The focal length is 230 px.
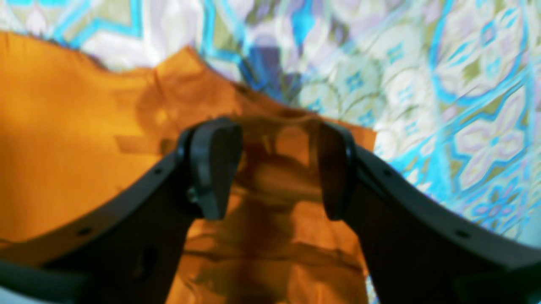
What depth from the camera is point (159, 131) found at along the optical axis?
134 millimetres

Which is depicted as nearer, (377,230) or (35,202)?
(377,230)

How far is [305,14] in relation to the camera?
121 millimetres

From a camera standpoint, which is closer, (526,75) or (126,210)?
(126,210)

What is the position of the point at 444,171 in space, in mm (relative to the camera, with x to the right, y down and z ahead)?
(146, 15, 192)

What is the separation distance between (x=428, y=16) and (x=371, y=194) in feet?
0.408

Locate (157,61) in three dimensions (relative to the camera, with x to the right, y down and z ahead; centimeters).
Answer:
(-5.6, -4.6, 11.7)

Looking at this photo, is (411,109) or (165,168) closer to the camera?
(165,168)

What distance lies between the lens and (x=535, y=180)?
22.5 centimetres

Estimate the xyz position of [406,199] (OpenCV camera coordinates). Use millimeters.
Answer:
(39, 13, 65)

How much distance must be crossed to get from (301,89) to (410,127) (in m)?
0.089

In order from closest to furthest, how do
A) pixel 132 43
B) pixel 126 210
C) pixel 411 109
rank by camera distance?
pixel 126 210 → pixel 132 43 → pixel 411 109

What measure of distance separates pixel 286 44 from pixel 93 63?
9.7 cm

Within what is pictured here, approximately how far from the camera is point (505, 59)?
15.7cm

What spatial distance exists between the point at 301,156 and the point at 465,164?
0.152m

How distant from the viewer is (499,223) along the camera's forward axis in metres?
0.244

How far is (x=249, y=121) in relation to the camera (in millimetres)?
138

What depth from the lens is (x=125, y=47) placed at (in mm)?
112

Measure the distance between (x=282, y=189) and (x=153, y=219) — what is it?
89 millimetres

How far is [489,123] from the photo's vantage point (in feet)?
0.588

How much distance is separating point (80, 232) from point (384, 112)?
0.166 m

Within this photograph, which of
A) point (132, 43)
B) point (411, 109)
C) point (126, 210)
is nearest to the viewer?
point (126, 210)

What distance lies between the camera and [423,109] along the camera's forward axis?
161 millimetres
